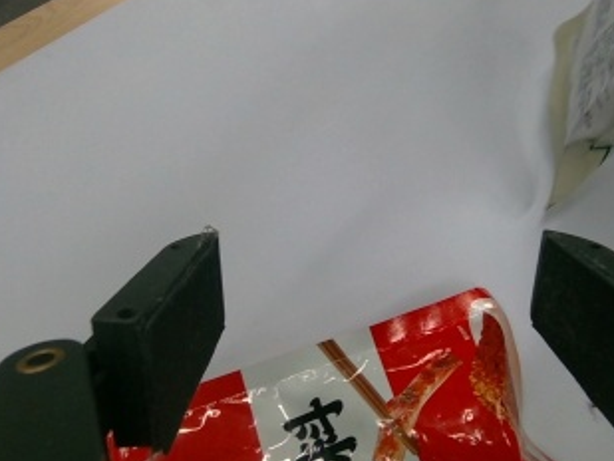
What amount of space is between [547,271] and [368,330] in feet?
0.339

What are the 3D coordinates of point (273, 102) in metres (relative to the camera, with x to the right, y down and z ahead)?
(-0.021, -0.081, 0.276)

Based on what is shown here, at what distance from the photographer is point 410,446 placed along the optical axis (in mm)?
157

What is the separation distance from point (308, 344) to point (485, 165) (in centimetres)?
14.0

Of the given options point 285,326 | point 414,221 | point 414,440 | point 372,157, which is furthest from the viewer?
point 372,157

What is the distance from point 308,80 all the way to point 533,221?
0.534 feet

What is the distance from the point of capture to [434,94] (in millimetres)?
266

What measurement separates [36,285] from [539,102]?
0.301 m

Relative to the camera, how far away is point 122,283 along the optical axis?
0.223m

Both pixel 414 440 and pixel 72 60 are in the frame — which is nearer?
pixel 414 440

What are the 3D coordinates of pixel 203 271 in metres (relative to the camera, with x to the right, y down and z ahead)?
(-0.021, 0.008, 0.089)

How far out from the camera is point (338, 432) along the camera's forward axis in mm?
168

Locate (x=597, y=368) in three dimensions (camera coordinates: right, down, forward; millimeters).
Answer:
(54, 26, 76)

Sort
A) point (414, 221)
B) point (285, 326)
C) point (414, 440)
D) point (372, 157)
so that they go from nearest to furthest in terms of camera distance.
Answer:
point (414, 440)
point (285, 326)
point (414, 221)
point (372, 157)

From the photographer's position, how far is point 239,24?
12.52 inches

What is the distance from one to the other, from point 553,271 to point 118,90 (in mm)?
290

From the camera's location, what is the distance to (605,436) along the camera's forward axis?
0.544 ft

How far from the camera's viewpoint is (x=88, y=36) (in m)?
0.326

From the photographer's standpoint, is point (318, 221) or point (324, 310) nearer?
point (324, 310)

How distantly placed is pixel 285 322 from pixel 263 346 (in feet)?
0.048

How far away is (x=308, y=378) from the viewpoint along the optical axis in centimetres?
18.0

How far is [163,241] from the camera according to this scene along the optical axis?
9.17 inches

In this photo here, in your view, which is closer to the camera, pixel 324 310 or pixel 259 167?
pixel 324 310
